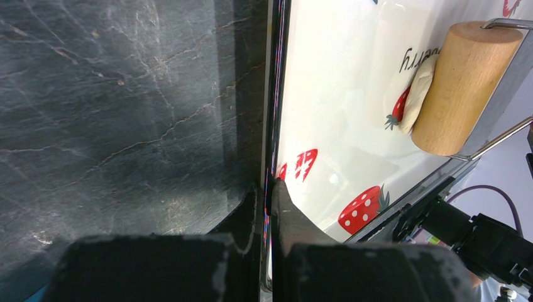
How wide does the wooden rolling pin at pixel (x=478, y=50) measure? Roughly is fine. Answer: It measures about 4cm.
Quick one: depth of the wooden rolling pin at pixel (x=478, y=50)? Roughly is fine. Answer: 17cm.
